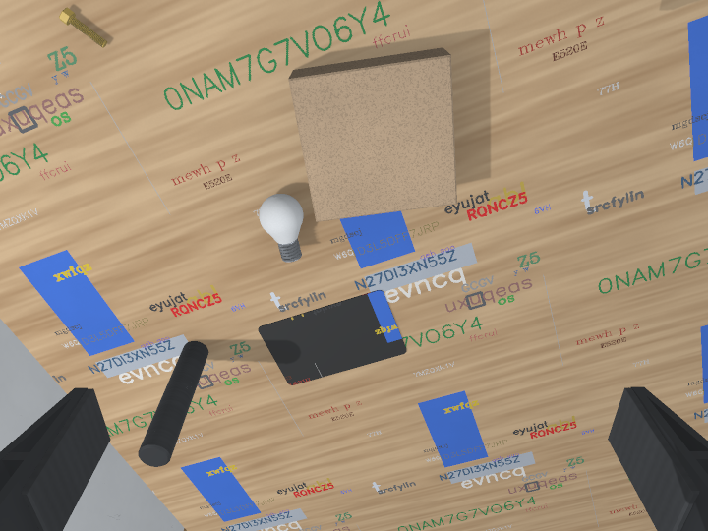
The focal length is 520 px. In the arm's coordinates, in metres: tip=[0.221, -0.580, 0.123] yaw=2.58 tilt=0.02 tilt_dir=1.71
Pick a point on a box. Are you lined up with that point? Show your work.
Box: pixel (378, 134)
Where the gripper would land: (353, 156)
Offset right in the picture ≈ 0.012 m
Offset up in the picture ≈ 0.011 m
Picture right, in the arm's axes = (cos(yaw), sin(yaw)) = (cos(2.58), sin(2.58)) = (-0.846, 0.533)
Picture up, in the arm's axes = (-sin(yaw), cos(yaw)) = (-0.533, -0.846)
Move = offset right * picture right + offset up * picture up = 0.012 * (-0.846, 0.533) + 0.011 * (-0.533, -0.846) = (-0.016, -0.003) m
Goal = tip + move = (0.221, -0.580) + (-0.016, -0.003) = (0.205, -0.583) m
Length of the move = sqrt((-0.016)^2 + (-0.003)^2) = 0.016 m
Lined up (within 0.02 m)? 0.016 < 0.02, so yes
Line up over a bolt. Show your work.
Bolt: pixel (71, 19)
Where the gripper would land: (353, 156)
Offset right in the picture ≈ -0.130 m
Offset up in the picture ≈ 0.061 m
Picture right, in the arm's axes = (cos(yaw), sin(yaw)) = (cos(2.58), sin(2.58)) = (-0.846, 0.533)
Picture up, in the arm's axes = (-sin(yaw), cos(yaw)) = (-0.533, -0.846)
Move = offset right * picture right + offset up * picture up = -0.130 * (-0.846, 0.533) + 0.061 * (-0.533, -0.846) = (0.077, -0.121) m
Goal = tip + move = (0.221, -0.580) + (0.077, -0.121) = (0.298, -0.701) m
Length of the move = sqrt(0.077^2 + (-0.121)^2) = 0.143 m
Lined up before moving (within 0.02 m)? 0.143 >= 0.02, so no
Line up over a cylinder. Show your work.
Cylinder: pixel (173, 406)
Where the gripper would land: (353, 156)
Offset right in the picture ≈ -0.103 m
Offset up in the picture ≈ -0.132 m
Picture right, in the arm's axes = (cos(yaw), sin(yaw)) = (cos(2.58), sin(2.58)) = (-0.846, 0.533)
Picture up, in the arm's axes = (-sin(yaw), cos(yaw)) = (-0.533, -0.846)
Move = offset right * picture right + offset up * picture up = -0.103 * (-0.846, 0.533) + (-0.132) * (-0.533, -0.846) = (0.157, 0.057) m
Goal = tip + move = (0.221, -0.580) + (0.157, 0.057) = (0.378, -0.523) m
Length of the move = sqrt(0.157^2 + 0.057^2) = 0.167 m
Lined up before moving (within 0.02 m)? 0.167 >= 0.02, so no
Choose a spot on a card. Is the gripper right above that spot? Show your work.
Card: pixel (333, 338)
Where the gripper would land: (353, 156)
Offset right in the picture ≈ -0.015 m
Offset up in the picture ≈ -0.131 m
Picture right, in the arm's axes = (cos(yaw), sin(yaw)) = (cos(2.58), sin(2.58)) = (-0.846, 0.533)
Picture up, in the arm's axes = (-sin(yaw), cos(yaw)) = (-0.533, -0.846)
Move = offset right * picture right + offset up * picture up = -0.015 * (-0.846, 0.533) + (-0.131) * (-0.533, -0.846) = (0.083, 0.103) m
Goal = tip + move = (0.221, -0.580) + (0.083, 0.103) = (0.304, -0.477) m
Length of the move = sqrt(0.083^2 + 0.103^2) = 0.132 m
Lined up (within 0.02 m)? 0.132 >= 0.02, so no
